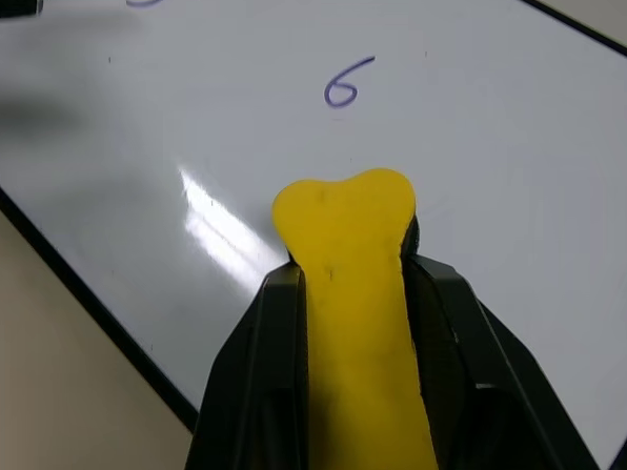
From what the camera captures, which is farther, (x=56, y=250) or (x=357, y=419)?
(x=56, y=250)

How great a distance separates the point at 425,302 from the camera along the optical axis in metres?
0.08

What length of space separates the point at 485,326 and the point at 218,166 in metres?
0.11

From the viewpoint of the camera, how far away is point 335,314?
3.53 inches

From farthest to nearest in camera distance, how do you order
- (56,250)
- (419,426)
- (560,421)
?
1. (56,250)
2. (419,426)
3. (560,421)

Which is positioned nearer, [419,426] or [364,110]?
[419,426]

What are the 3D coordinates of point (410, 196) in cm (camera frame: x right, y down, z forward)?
(2.3, -0.9, 10.0)

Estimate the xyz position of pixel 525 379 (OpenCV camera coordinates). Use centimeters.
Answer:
(3.3, 2.2, 6.3)

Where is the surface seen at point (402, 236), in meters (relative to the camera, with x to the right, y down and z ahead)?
(0.020, 0.000, 0.096)

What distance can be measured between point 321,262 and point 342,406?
0.03 m

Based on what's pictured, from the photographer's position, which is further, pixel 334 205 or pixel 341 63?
pixel 341 63

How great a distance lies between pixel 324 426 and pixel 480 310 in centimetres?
3.8

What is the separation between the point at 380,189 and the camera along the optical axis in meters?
0.10

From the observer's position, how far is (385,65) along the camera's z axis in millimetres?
177

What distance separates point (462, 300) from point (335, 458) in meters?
0.04

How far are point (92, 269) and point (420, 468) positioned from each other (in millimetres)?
115

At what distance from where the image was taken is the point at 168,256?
5.50 inches

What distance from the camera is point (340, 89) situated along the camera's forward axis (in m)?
0.17

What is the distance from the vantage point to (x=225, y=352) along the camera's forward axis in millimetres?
70

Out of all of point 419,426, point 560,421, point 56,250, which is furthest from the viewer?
point 56,250

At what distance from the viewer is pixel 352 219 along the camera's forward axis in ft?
0.33

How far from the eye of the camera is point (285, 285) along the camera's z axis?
0.276 feet

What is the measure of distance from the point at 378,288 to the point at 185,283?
0.07m
